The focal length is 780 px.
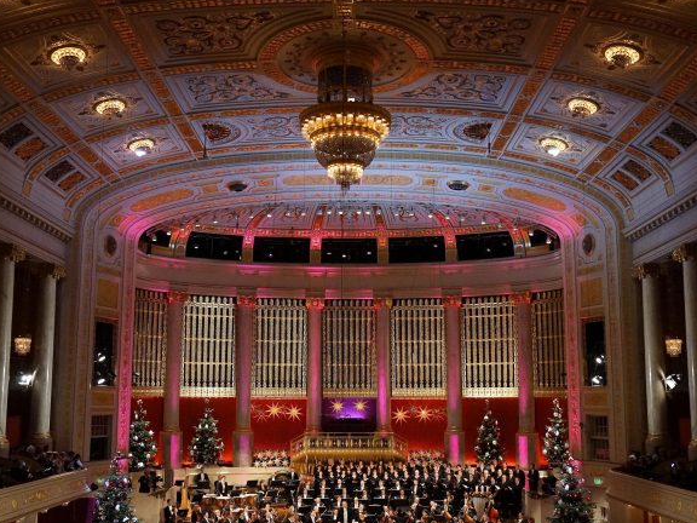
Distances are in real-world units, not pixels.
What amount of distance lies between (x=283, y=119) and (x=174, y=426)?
583 inches

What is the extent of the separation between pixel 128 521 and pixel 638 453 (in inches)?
543

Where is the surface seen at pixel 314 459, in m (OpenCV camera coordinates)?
(-1.28, 7.36, 29.02)

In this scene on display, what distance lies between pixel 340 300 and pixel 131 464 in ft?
36.4

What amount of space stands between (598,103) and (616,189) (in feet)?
20.3

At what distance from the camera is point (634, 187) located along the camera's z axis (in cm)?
2190

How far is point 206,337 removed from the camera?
30839 millimetres

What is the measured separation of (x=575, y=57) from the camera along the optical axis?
1472 centimetres

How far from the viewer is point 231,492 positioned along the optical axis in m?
23.6

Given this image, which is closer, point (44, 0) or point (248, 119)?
point (44, 0)

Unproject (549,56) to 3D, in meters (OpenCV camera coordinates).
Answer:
(3.76, -3.83, 14.72)

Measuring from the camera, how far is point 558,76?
614 inches

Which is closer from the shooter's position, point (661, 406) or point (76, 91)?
point (76, 91)

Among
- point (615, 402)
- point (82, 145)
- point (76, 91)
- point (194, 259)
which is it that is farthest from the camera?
point (194, 259)

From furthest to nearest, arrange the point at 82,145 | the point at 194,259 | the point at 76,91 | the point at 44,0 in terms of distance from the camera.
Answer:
1. the point at 194,259
2. the point at 82,145
3. the point at 76,91
4. the point at 44,0

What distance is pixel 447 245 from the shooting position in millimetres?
31956

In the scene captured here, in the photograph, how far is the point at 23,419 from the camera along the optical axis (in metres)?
23.0

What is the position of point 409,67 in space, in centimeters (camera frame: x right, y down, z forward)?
(120, -382, 1551)

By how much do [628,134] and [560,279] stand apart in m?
11.5

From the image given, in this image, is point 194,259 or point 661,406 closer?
point 661,406

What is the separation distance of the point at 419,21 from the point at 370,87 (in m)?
2.31

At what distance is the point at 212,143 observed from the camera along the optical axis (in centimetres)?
2027

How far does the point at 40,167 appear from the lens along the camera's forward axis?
65.1 feet
